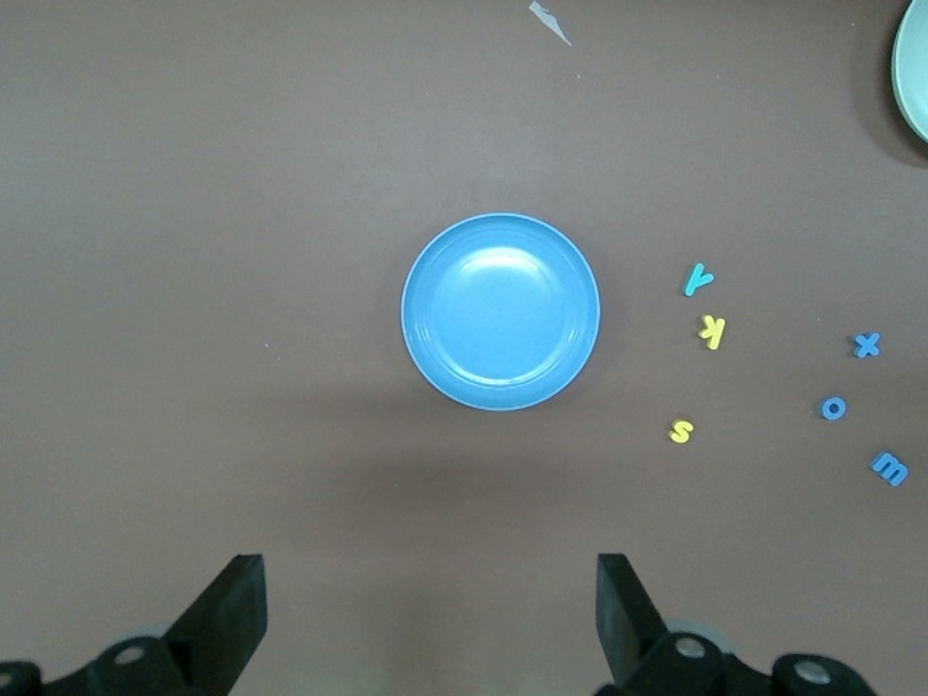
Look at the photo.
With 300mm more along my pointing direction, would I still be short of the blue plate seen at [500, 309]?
yes
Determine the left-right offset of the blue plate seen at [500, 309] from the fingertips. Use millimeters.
43mm right, roughly.
